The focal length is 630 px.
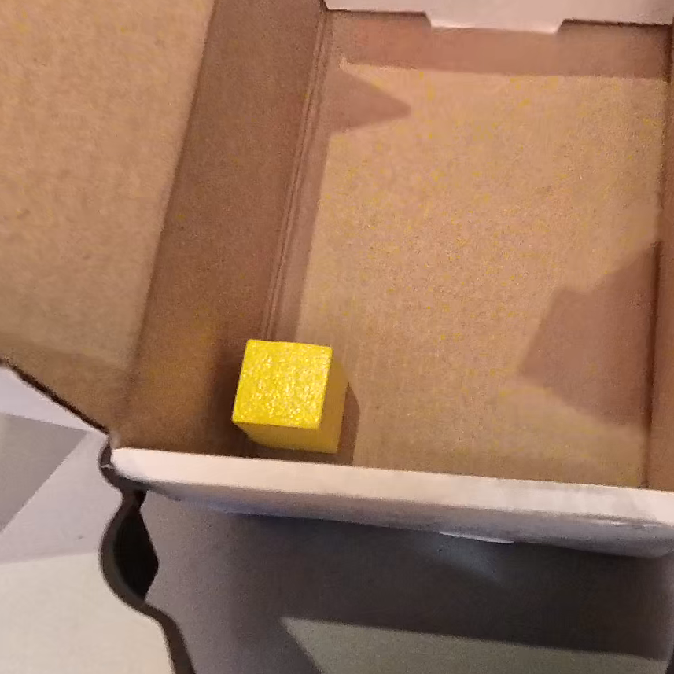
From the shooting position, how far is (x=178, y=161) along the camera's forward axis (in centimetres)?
13.9

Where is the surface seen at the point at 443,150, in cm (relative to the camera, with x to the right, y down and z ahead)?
(3.2, -5.0, 19.1)

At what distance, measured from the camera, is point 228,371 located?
15.4cm

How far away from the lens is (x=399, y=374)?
16.5 cm

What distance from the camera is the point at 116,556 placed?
3.67 inches

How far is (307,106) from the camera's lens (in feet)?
0.66

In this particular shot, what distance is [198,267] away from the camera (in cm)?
14.4

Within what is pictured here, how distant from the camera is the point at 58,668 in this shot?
7.3cm

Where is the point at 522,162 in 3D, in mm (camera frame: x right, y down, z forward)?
(53, -46, 185)

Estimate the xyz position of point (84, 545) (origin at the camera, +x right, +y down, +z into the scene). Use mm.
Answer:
(-36, 31, 94)

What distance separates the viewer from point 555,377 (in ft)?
0.51

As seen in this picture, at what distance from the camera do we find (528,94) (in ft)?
0.63
